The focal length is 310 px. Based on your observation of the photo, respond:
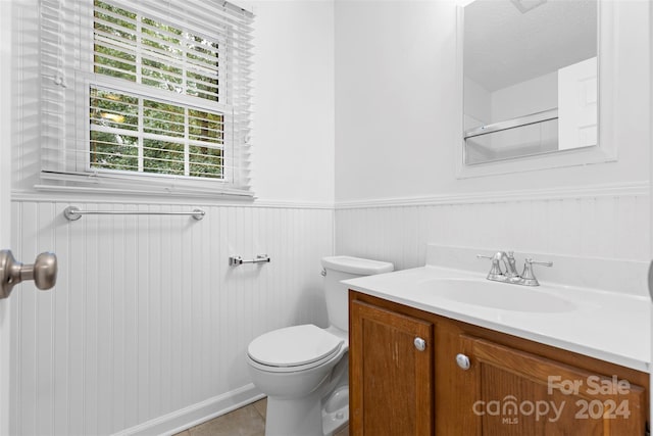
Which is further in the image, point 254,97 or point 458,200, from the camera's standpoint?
point 254,97

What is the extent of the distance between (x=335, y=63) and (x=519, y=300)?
1.86 meters

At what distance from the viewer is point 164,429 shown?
1461 millimetres

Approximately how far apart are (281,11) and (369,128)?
2.99ft

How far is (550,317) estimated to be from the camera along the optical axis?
77 centimetres

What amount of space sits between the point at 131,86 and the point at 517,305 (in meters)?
1.85

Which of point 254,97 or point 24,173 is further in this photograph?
point 254,97

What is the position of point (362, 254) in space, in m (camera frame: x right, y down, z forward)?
(0.23, 0.23, 1.91)

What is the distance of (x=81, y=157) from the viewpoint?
4.21 ft

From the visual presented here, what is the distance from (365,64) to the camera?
192 centimetres

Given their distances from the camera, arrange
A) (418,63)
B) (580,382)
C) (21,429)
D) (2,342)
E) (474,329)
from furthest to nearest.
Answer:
(418,63), (21,429), (474,329), (580,382), (2,342)

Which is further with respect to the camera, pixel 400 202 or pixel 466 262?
pixel 400 202

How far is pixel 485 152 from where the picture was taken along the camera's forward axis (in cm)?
133

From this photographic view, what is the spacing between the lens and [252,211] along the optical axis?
1.76 metres

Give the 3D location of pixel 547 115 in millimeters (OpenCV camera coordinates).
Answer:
(833, -385, 1155)

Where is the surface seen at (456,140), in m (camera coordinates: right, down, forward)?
(0.61, -0.36, 1.43)

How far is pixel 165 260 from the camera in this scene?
1.48 metres

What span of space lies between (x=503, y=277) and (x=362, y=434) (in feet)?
2.55

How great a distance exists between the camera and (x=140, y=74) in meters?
1.44

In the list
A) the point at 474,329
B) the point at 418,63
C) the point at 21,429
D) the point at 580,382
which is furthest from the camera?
the point at 418,63

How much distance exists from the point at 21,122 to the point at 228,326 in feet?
4.07

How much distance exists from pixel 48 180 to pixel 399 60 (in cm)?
174

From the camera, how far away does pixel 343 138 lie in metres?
2.09
